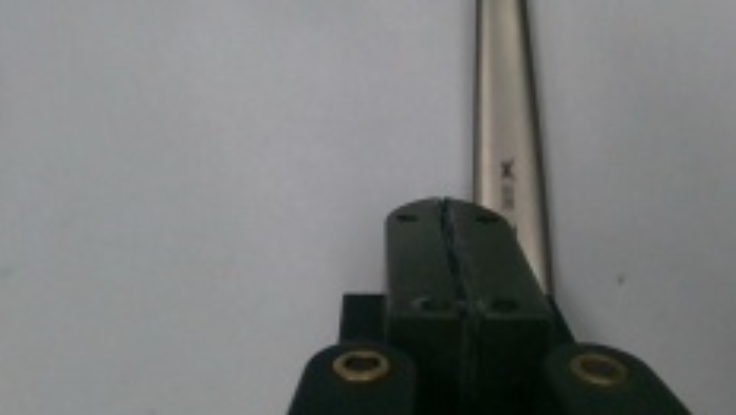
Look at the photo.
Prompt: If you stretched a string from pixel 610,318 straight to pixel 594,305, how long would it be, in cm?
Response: 0.3 centimeters

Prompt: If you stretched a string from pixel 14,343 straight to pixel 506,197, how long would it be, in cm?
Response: 8.9 centimeters

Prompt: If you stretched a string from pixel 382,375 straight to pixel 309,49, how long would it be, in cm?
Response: 8.1 centimeters

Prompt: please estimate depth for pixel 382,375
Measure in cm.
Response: 6.5 centimeters

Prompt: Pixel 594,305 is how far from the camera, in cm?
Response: 11.3 centimeters

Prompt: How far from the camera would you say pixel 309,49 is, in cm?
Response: 13.0 centimeters

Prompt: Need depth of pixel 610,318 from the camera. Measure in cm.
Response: 11.2 centimeters

